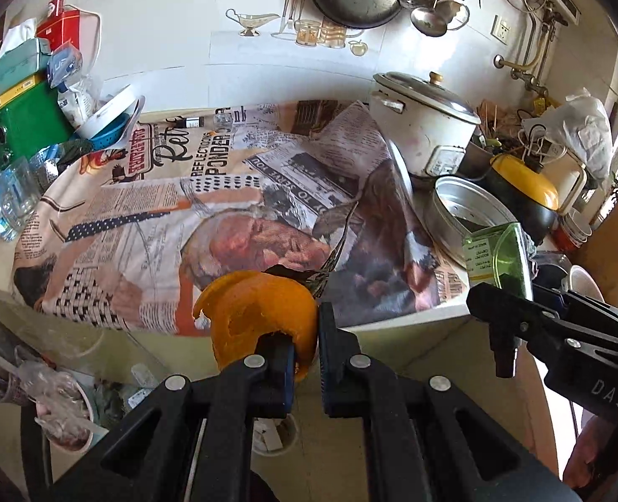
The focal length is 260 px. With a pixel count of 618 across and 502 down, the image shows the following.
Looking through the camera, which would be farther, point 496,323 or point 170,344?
point 170,344

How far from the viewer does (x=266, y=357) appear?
80 mm

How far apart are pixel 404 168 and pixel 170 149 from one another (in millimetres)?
489

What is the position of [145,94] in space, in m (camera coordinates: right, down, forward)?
(-0.431, -0.412, 0.486)

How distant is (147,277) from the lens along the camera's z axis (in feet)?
0.912

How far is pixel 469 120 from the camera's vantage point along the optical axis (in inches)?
14.52

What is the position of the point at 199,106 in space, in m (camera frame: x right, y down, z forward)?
(-0.286, -0.377, 0.556)

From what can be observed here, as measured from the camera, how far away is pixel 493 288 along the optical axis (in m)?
0.103

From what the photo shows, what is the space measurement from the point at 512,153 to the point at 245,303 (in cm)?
83.3

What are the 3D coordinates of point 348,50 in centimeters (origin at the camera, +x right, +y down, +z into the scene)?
(10.0, -50.1, 49.9)

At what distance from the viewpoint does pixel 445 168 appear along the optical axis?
45.3 centimetres

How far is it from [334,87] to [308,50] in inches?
4.90

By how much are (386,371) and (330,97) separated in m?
0.688

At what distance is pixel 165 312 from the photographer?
0.836 feet

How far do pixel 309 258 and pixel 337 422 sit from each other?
0.760 meters

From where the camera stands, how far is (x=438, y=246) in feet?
1.298

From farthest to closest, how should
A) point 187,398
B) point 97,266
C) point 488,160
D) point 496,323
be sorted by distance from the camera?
point 488,160 → point 97,266 → point 496,323 → point 187,398

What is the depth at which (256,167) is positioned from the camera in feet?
1.540

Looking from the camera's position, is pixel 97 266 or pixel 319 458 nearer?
pixel 97 266

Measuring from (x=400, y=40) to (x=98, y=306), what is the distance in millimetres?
828

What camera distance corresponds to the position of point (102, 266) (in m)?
0.270

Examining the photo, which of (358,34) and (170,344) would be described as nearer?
(170,344)

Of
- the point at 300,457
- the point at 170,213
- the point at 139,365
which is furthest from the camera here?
the point at 300,457
